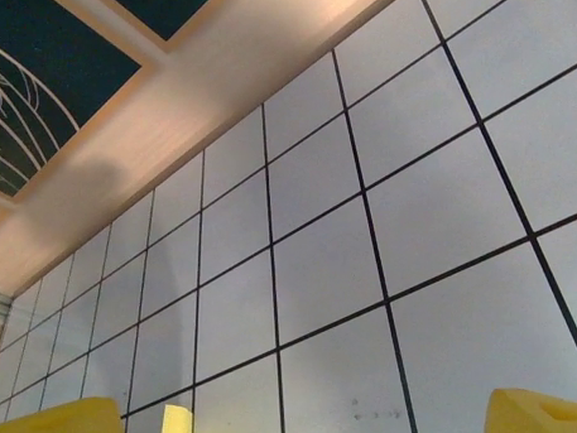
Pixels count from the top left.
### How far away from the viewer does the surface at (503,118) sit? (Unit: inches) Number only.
13.4

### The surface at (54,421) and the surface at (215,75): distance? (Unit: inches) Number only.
21.1

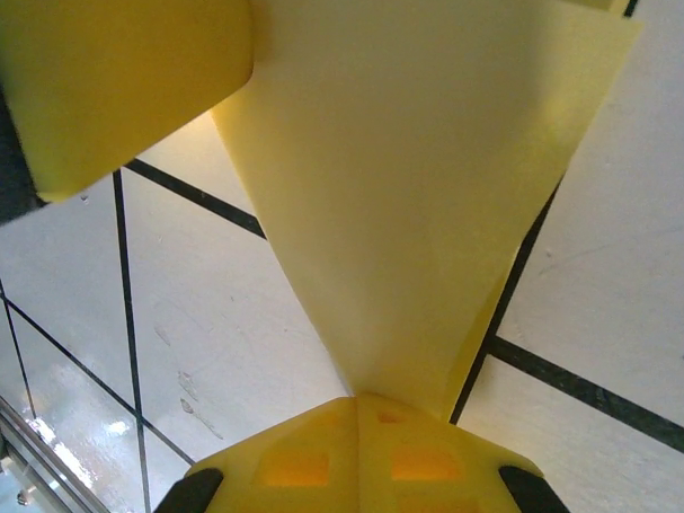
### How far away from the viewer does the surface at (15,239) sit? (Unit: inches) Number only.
6.9

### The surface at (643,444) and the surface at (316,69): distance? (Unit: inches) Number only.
3.0

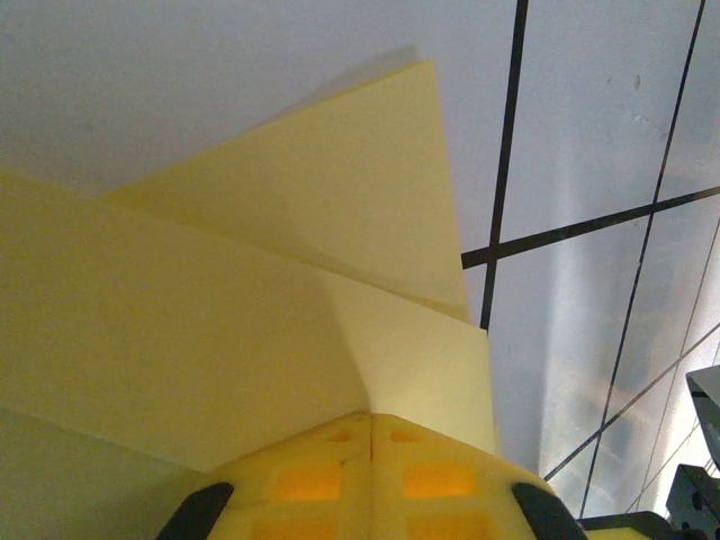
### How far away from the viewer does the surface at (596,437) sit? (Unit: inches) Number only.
7.8

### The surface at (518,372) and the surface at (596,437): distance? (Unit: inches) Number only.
3.9

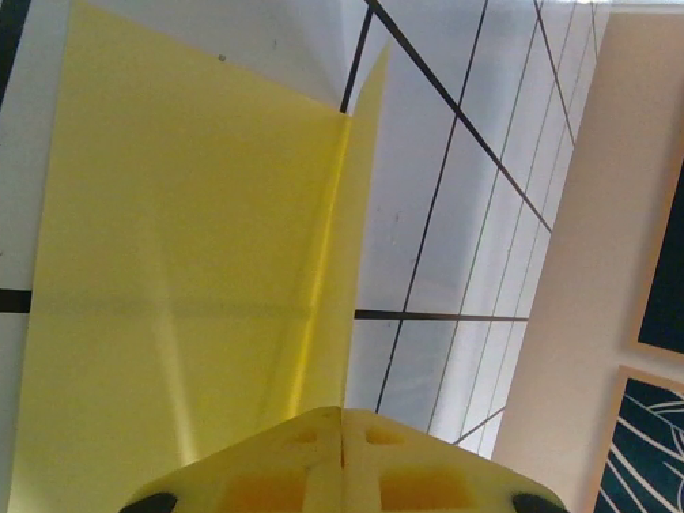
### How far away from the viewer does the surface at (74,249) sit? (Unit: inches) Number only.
3.8

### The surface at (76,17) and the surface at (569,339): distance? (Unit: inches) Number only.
25.7

